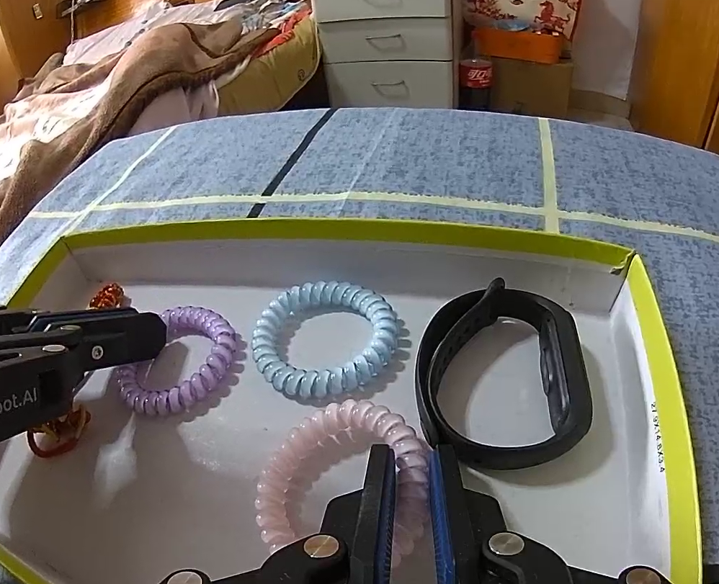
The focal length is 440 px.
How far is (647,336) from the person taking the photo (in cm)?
11.9

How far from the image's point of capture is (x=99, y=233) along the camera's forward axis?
0.654 ft

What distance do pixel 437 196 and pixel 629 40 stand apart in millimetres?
1594

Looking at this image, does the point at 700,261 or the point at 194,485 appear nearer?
the point at 194,485

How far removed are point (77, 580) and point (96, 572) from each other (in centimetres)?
1.0

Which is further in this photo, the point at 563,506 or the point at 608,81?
the point at 608,81

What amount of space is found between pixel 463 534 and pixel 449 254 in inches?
4.20

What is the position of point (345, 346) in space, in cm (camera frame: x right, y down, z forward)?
(-0.5, 2.0, 16.1)

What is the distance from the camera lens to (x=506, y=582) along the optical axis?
0.061m

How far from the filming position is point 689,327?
0.478 feet

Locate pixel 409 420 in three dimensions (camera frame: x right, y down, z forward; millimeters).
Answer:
(16, 41, 136)

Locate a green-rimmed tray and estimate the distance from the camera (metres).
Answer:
(671, 369), 0.101 metres

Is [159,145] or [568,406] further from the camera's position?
[159,145]

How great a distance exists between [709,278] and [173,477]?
0.788ft

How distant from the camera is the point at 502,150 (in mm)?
247

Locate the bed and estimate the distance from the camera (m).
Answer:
(124,81), 0.660 m

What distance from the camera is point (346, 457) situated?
5.13 inches

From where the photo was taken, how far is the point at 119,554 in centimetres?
11.4

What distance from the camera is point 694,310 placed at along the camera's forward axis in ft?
0.495
